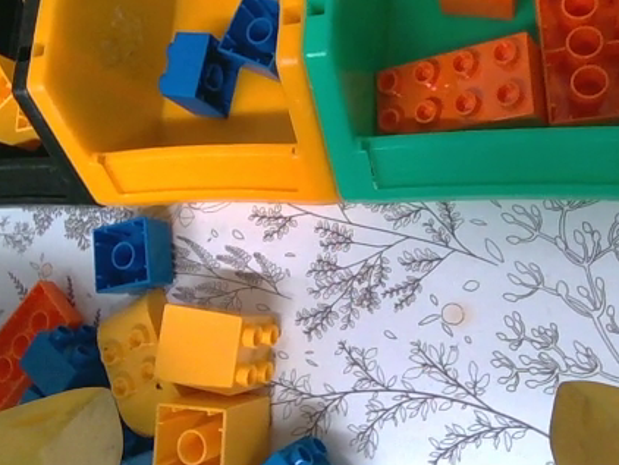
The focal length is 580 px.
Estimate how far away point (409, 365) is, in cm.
23.7
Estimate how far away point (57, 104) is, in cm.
23.6
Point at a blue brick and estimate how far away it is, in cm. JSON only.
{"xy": [198, 79], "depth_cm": 25.9}
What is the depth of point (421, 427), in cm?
23.1
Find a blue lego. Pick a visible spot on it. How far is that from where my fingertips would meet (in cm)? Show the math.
Where the fingertips would meet: at (335, 411), depth ≈ 9.3 cm
Blue lego: at (134, 253), depth ≈ 26.9 cm
Ahead = object depth - fingertip depth = 26.9 - 9.3 = 17.6 cm
Right of the fingertips ≈ -9.3 cm
Down from the fingertips ≈ -0.7 cm
Total distance = √(ahead² + right² + down²) = √(17.6² + (-9.3)² + (-0.7)²) = 19.9 cm
